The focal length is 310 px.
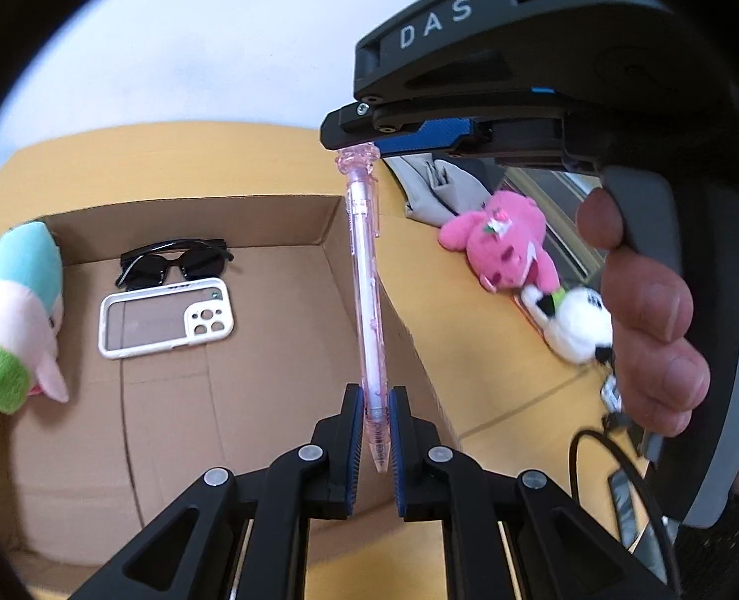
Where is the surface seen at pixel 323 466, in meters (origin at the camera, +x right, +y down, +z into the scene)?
(-0.012, 0.044, 0.072)

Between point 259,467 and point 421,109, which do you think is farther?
point 259,467

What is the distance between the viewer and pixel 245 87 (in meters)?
0.57

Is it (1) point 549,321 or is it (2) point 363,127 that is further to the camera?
(1) point 549,321

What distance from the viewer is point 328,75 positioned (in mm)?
618

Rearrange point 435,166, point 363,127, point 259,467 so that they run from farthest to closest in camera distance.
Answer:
1. point 435,166
2. point 259,467
3. point 363,127

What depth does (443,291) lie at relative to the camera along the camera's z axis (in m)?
0.48

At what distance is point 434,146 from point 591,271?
2.378 ft

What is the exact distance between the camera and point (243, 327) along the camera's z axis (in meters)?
0.30

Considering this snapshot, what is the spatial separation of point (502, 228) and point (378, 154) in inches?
15.66

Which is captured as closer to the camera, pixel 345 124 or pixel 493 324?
pixel 345 124

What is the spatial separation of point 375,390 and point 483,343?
0.36 m

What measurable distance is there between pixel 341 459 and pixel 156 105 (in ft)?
2.77

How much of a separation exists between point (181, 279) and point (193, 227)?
0.199 feet

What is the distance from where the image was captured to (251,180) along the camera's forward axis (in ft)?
1.59

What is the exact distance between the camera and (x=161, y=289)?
0.913 feet

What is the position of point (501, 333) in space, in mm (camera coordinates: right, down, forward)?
(216, 53, 468)

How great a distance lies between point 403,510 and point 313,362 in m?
0.26

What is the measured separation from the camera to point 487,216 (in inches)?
21.56

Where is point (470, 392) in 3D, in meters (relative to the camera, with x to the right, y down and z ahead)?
(0.130, 0.119, 0.368)

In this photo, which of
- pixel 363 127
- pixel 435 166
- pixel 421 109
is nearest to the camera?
pixel 421 109

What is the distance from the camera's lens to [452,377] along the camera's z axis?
1.220 ft

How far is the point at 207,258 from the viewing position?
319 millimetres
